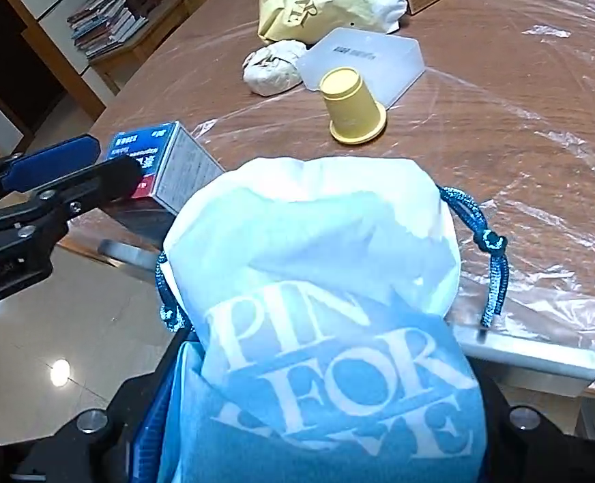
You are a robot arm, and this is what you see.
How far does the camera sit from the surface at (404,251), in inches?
The camera is 4.0 inches from the surface at (404,251).
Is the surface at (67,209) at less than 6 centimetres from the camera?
no
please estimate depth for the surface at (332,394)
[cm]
Depth: 7.5 centimetres.
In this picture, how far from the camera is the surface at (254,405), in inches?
Approximately 2.9 inches.
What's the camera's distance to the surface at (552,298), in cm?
Estimated at 16.1 centimetres.
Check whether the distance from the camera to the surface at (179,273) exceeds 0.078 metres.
yes
